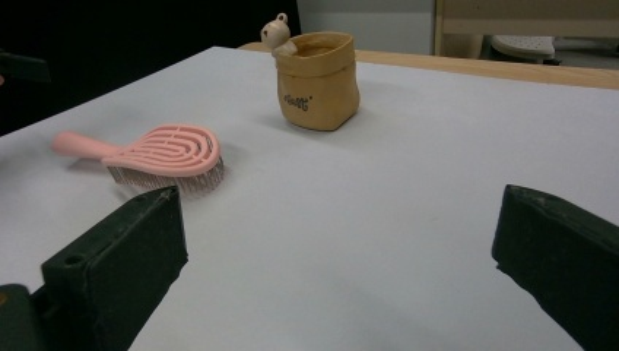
[request] Which one is farther, camera-wise: point (371, 220) or point (345, 130)?
[reply] Point (345, 130) lies farther out.
[request] what's the real distance point (443, 47) to point (529, 224)
[reply] Best guess: 155.1 cm.
[request] How far does point (310, 46) lie from the point of view of this shot?
[reply] Roughly 33.1 cm from the viewpoint.
[request] How far does point (615, 125) lie from the point of view of this shot?
[reply] The camera is 24.8 cm from point (615, 125).
[request] What distance is point (397, 167) from the camera at?
[reply] Close to 25.6 cm.
[request] Give me the depth of point (529, 224).
[reply] Looks like 6.8 cm.
